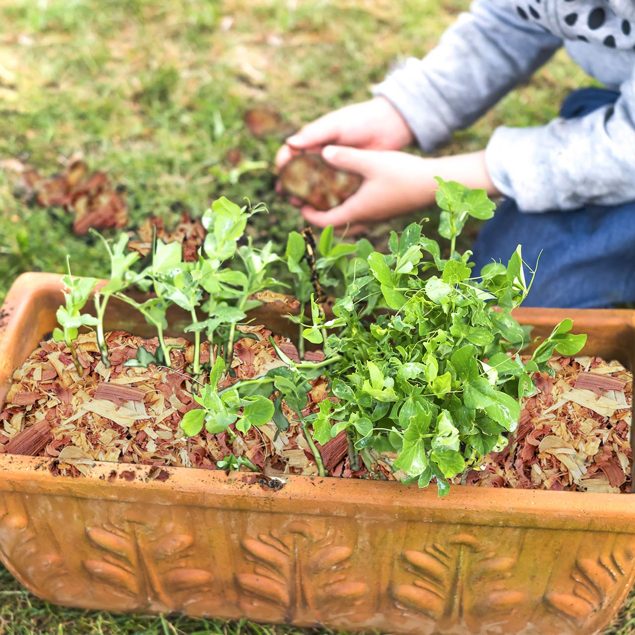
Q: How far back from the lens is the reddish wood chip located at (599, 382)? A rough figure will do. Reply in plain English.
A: As far as I can tell, the reddish wood chip located at (599, 382) is 766 mm from the camera.
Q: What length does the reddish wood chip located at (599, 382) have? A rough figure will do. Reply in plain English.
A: The overall length of the reddish wood chip located at (599, 382) works out to 37 mm.
